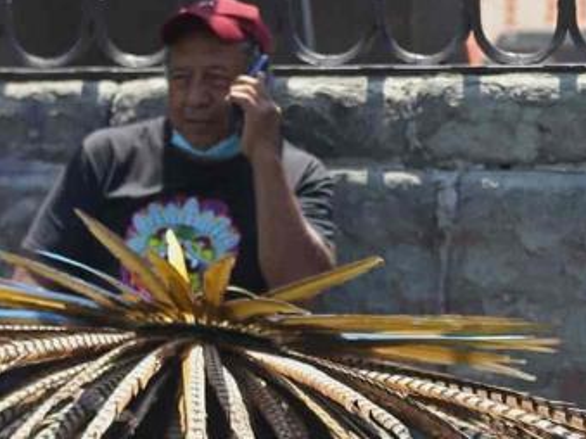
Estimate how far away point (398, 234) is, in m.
11.73
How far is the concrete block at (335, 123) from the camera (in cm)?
1185.2
